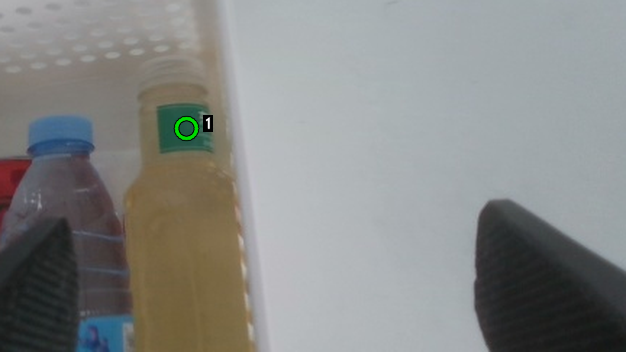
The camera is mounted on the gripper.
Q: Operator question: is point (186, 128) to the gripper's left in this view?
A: Yes.
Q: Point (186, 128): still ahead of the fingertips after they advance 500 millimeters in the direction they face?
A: No.
